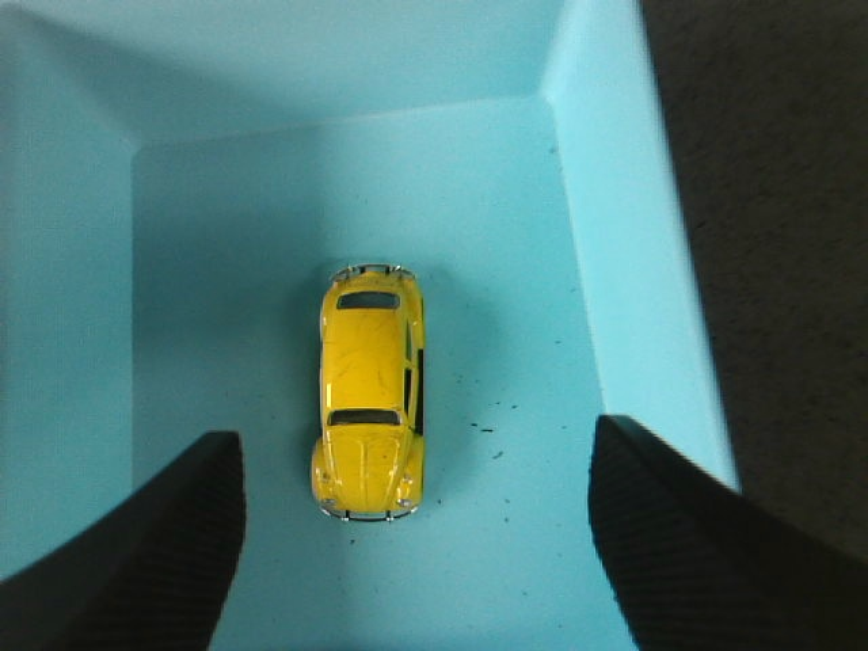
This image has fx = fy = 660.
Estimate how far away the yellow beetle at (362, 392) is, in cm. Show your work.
Real span ≈ 4.2 cm
Opposite edges: (320, 392), (422, 392)
Span in pixels = 422 - 320 = 102 px
Depth = focal length * real span / span in pixels = 660 * 4.2 / 102 = 27.2 cm
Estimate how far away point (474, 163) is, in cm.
33.6
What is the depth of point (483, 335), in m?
0.314
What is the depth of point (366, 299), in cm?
28.0
